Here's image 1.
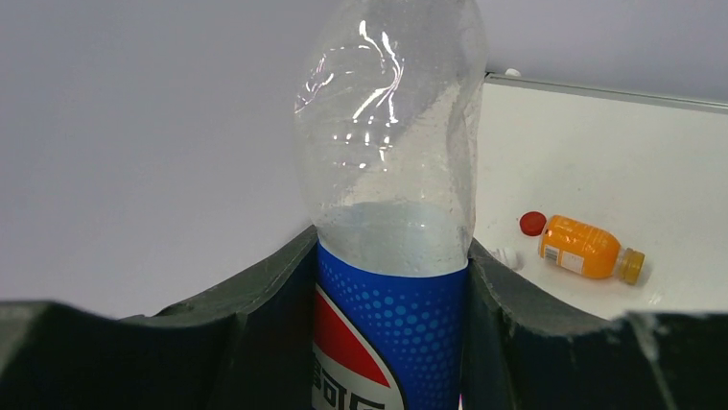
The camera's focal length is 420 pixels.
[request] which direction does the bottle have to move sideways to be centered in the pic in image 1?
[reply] Left.
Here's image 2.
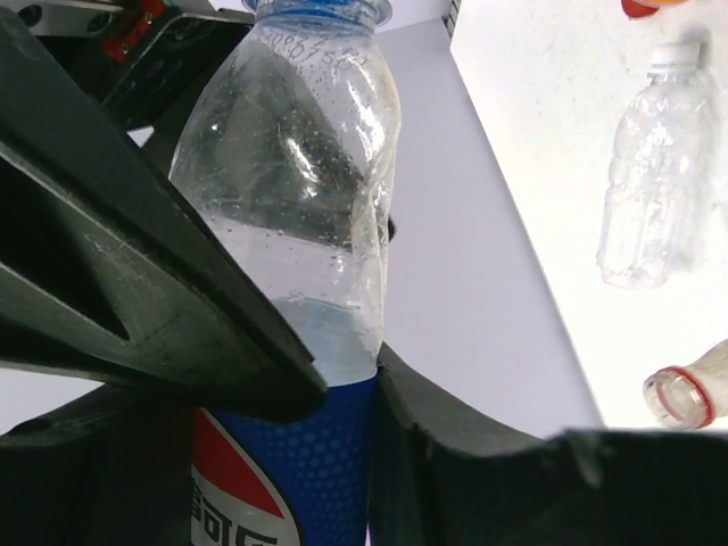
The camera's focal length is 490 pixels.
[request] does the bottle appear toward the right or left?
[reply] Right.
